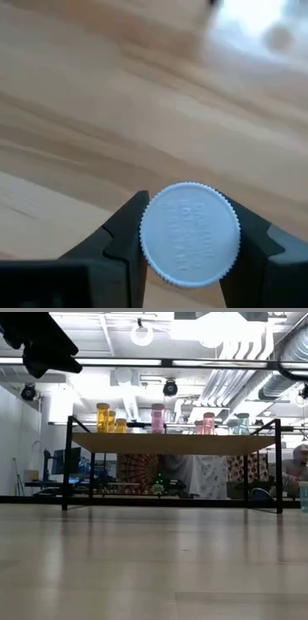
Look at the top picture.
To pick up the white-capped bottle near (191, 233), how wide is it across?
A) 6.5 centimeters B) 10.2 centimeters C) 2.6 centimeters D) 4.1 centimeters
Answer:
C
